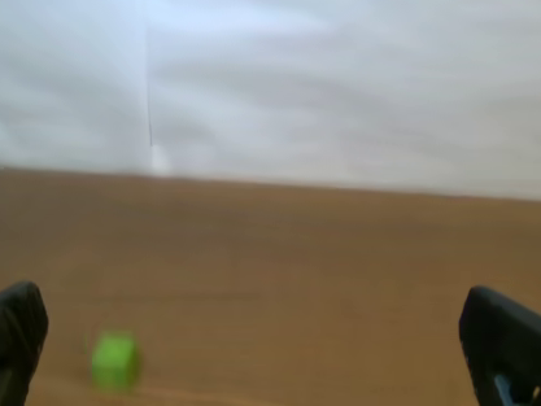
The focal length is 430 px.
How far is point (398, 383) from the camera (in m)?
0.328
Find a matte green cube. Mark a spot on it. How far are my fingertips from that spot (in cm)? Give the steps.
Where the fingertips would meet: at (252, 307), depth ≈ 9.9 cm
Matte green cube: at (116, 349), depth ≈ 32.0 cm
Forward = object depth − fingertip depth = 32.0 − 9.9 = 22.1 cm
Right of the fingertips ≈ -10.2 cm
Down from the fingertips ≈ 10.0 cm
Total distance = √(forward² + right² + down²) = √(22.1² + (-10.2)² + 10.0²) = 26.3 cm
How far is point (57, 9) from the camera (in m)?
0.607
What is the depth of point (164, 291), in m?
0.422
